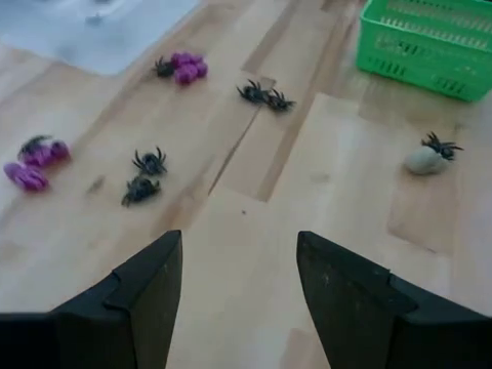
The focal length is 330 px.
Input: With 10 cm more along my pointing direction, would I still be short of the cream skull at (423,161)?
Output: yes
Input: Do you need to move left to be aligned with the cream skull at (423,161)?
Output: no
